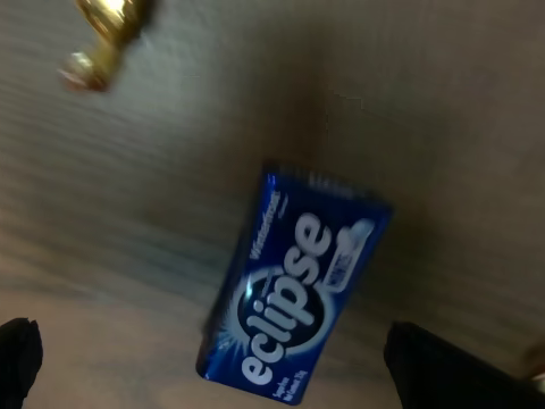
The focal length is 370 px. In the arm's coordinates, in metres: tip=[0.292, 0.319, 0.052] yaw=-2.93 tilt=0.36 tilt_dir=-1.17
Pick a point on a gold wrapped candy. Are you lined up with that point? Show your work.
Gold wrapped candy: at (108, 33)
Spot straight below the gripper: (242, 239)
Offset right in the picture ≈ -0.049 m
Offset up in the picture ≈ 0.082 m
Picture right, in the arm's axes = (cos(yaw), sin(yaw)) = (cos(-2.93), sin(-2.93)) = (-0.978, -0.210)
Picture up, in the arm's axes = (-sin(yaw), cos(yaw)) = (0.210, -0.978)
Move = offset right × picture right + offset up × picture up = -0.049 × (-0.978, -0.210) + 0.082 × (0.210, -0.978) = (0.065, -0.070) m
Target = tip + move = (0.292, 0.319) + (0.065, -0.070) = (0.357, 0.249) m
Distance to move = √(0.065² + (-0.070)²) = 0.096 m
Lined up (within 0.02 m)? 0.096 ≥ 0.02, so no
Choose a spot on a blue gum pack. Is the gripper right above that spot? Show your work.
Blue gum pack: at (298, 289)
Spot straight below the gripper: (242, 239)
Offset right in the picture ≈ 0.022 m
Offset up in the picture ≈ -0.008 m
Picture right, in the arm's axes = (cos(yaw), sin(yaw)) = (cos(-2.93), sin(-2.93)) = (-0.978, -0.210)
Picture up, in the arm's axes = (-sin(yaw), cos(yaw)) = (0.210, -0.978)
Move = offset right × picture right + offset up × picture up = 0.022 × (-0.978, -0.210) + (-0.008) × (0.210, -0.978) = (-0.023, 0.003) m
Target = tip + move = (0.292, 0.319) + (-0.023, 0.003) = (0.269, 0.322) m
Distance to move = √((-0.023)² + 0.003²) = 0.023 m
Lined up (within 0.02 m)? 0.023 ≥ 0.02, so no
